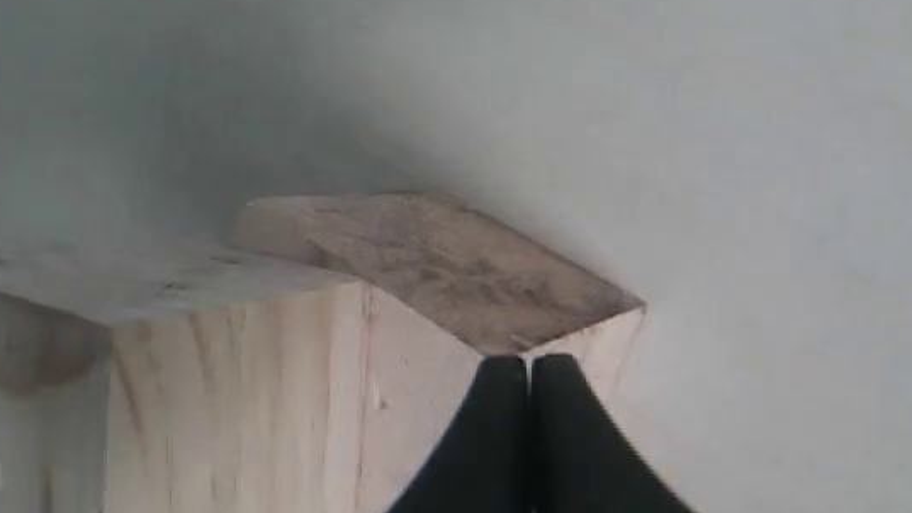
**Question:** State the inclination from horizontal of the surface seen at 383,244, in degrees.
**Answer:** 90

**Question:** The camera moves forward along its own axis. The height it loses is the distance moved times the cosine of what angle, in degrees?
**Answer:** 35

